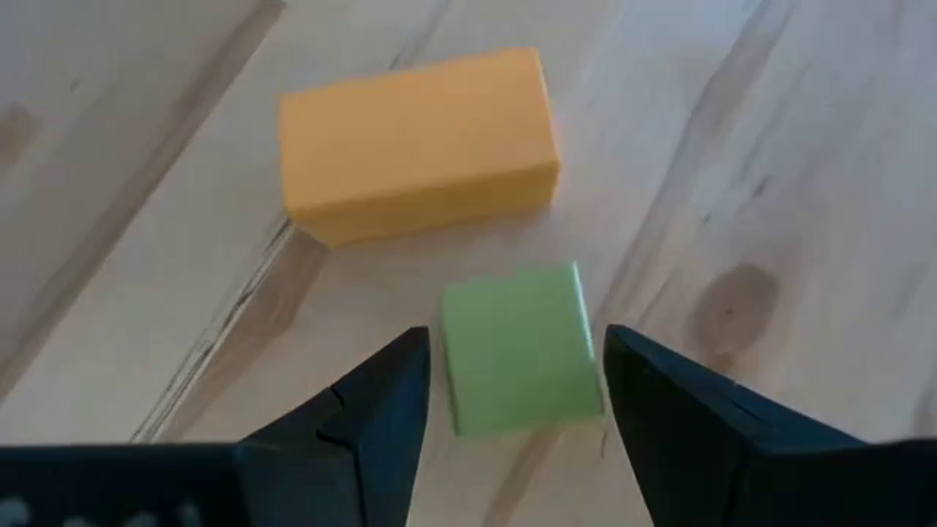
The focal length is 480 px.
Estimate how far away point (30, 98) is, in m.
0.144
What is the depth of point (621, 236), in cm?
12.6
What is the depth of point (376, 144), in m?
0.104
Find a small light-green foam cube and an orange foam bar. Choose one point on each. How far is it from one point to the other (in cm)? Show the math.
Small light-green foam cube: at (521, 349), depth ≈ 9.5 cm
Orange foam bar: at (420, 142), depth ≈ 10.3 cm
Difference across the image ≈ 4.8 cm
Depth difference = 10.3 − 9.5 = 0.8 cm
Straight-line distance = √(difference across the image² + depth difference²) = √(4.8² + 0.8²) = 4.9 cm
